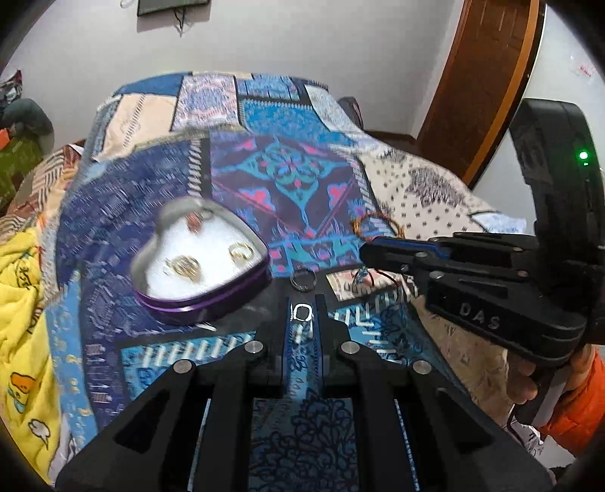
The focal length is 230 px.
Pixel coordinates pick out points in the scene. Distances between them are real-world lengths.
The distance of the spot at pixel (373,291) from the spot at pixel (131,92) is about 72 cm.
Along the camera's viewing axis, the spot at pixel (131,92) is 39 cm out.
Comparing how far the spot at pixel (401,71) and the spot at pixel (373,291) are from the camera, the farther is the spot at pixel (401,71).
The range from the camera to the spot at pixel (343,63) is 121 cm.
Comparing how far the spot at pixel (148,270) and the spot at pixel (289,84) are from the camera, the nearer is the spot at pixel (148,270).
